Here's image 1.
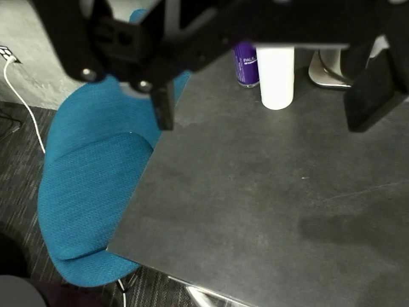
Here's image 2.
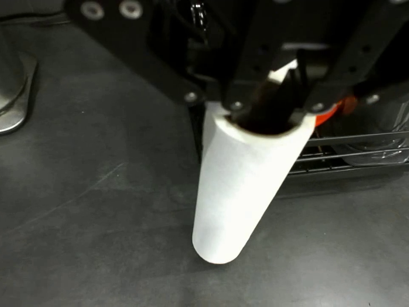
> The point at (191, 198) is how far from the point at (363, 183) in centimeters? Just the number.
23.9
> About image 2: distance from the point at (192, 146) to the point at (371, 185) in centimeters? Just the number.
25.1
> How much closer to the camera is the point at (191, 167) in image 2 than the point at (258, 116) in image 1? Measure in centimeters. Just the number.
9.0
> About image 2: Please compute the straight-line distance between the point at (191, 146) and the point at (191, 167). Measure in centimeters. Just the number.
3.5
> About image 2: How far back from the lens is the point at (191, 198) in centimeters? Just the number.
39.8
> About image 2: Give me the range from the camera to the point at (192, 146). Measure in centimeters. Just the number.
44.6
